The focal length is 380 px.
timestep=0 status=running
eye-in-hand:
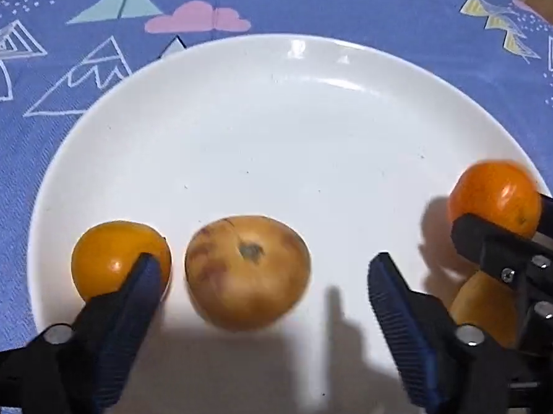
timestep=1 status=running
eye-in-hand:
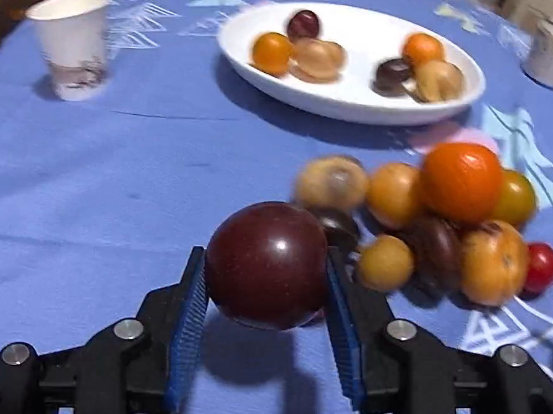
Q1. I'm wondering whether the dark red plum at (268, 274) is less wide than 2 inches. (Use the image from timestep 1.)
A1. Yes.

